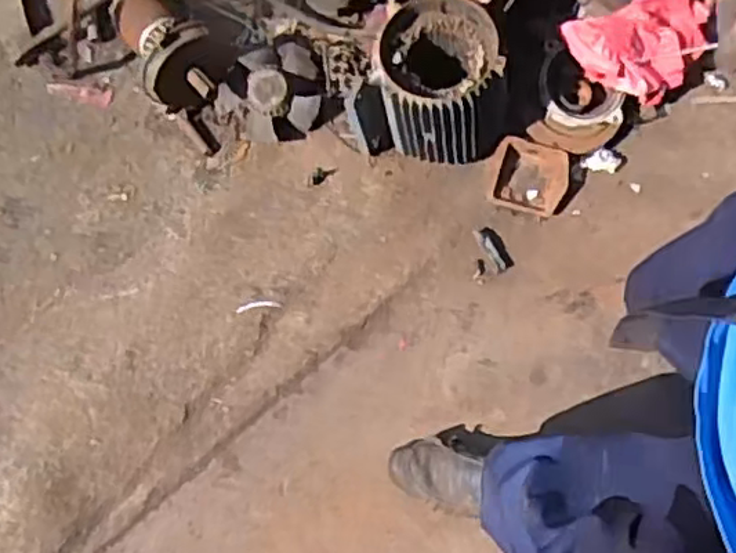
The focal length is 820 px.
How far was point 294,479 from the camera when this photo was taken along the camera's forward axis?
1.278 meters

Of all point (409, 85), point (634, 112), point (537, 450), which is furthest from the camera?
point (634, 112)

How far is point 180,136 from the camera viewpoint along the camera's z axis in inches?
58.92

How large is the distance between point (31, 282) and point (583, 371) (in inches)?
37.31

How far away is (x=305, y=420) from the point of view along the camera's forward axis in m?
1.305

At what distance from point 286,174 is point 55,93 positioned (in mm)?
463

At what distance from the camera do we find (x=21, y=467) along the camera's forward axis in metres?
1.314

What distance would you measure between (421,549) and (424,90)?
0.703m

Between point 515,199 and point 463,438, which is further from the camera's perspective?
point 515,199

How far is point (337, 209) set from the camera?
1415 millimetres

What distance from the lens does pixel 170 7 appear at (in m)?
1.509

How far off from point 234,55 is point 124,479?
74.5 centimetres

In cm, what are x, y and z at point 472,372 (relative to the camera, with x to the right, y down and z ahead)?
(17.0, 15.5, 131.7)

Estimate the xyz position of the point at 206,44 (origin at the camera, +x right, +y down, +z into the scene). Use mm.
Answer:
(-277, -397, 1408)

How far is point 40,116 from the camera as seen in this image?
1.510 meters

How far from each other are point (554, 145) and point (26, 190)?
0.935 meters

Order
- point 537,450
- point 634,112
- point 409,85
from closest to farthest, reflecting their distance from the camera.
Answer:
point 537,450 → point 409,85 → point 634,112

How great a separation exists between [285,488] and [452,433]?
0.275 m

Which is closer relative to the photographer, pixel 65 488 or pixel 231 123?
pixel 65 488

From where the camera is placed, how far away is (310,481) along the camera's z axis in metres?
1.278

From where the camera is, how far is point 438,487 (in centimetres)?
123.8

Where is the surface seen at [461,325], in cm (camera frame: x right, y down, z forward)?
(15.5, 8.1, 134.0)
